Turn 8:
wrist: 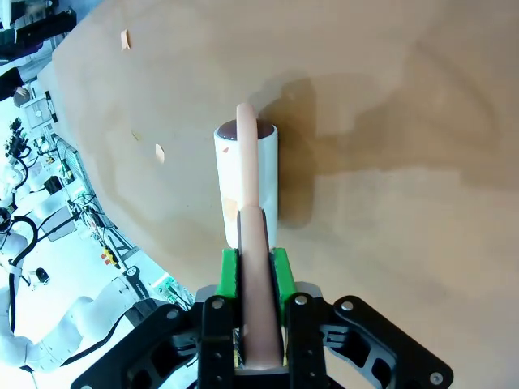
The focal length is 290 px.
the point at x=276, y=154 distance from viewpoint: 211 mm
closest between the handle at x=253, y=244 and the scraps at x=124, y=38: the handle
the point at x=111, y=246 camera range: 1919 mm
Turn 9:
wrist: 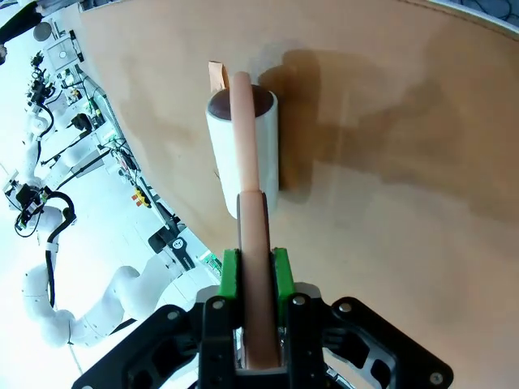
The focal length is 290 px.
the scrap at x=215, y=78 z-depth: 227 mm
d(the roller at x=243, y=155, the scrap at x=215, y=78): 111 mm
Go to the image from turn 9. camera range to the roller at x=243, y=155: 152 mm
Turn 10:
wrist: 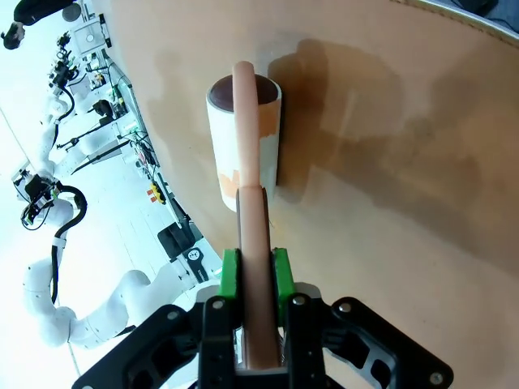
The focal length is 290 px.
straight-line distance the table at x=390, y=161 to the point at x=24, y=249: 4430 mm
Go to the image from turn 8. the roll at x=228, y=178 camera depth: 185 mm
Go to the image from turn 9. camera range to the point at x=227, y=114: 161 mm
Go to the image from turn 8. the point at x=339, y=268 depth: 238 mm
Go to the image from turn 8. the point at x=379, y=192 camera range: 179 mm
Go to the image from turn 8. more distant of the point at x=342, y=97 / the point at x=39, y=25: the point at x=39, y=25
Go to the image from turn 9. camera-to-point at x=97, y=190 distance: 3012 mm
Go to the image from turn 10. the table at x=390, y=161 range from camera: 131 mm
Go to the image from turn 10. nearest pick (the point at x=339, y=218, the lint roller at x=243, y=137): the lint roller at x=243, y=137
